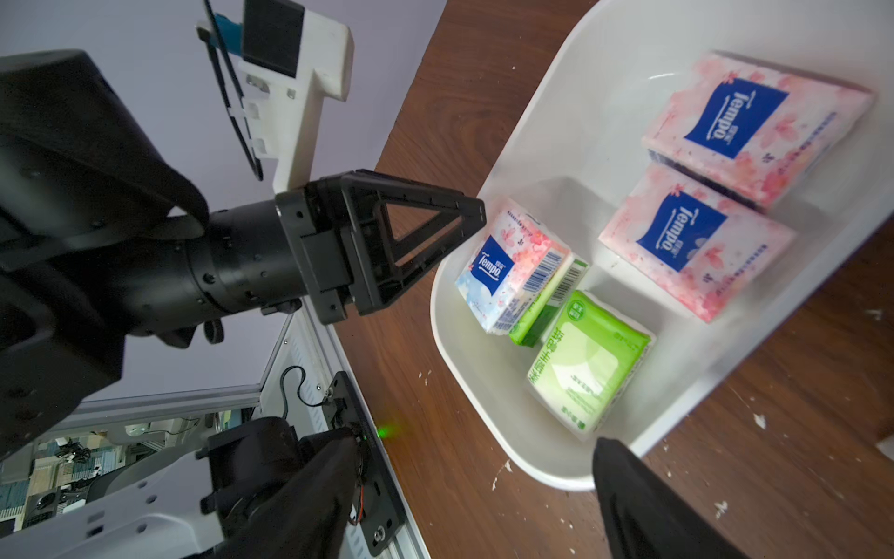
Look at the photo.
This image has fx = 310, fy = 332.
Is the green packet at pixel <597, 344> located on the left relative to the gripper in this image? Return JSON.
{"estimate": false}
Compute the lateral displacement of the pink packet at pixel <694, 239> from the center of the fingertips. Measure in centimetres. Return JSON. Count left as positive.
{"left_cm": -11.6}
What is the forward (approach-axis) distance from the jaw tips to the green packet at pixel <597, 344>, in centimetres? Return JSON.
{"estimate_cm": 9.2}
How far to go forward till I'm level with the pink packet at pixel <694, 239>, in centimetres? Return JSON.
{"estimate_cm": 9.4}
